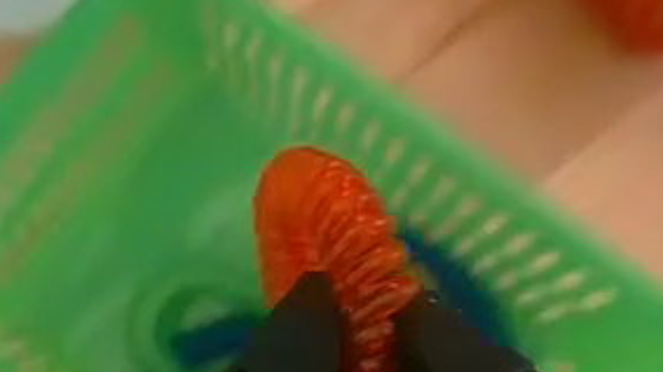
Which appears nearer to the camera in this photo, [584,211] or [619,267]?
[619,267]

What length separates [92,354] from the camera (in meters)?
0.205

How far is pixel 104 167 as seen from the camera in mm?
208

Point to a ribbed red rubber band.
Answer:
[331,225]

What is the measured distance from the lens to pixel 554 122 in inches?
8.81

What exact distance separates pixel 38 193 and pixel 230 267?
0.183 feet

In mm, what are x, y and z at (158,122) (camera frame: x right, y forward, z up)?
(-50, 215, 18)

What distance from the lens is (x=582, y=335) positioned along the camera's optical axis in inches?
7.23

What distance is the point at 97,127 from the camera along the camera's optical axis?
0.194 metres

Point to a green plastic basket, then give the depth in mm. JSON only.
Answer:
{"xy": [87, 193], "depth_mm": 208}

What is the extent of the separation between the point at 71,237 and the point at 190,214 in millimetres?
34

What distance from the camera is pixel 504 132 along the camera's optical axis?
22.3 cm

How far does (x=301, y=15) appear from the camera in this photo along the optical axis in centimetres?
22.7

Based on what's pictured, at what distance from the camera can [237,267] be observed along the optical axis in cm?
21.2

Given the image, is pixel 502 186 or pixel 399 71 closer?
pixel 502 186

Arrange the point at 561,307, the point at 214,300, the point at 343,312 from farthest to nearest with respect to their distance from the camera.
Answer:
1. the point at 214,300
2. the point at 561,307
3. the point at 343,312

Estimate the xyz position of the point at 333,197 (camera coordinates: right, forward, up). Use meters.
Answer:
(0.000, 0.106, -0.002)

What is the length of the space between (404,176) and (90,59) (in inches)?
3.14

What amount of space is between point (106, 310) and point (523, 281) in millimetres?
112
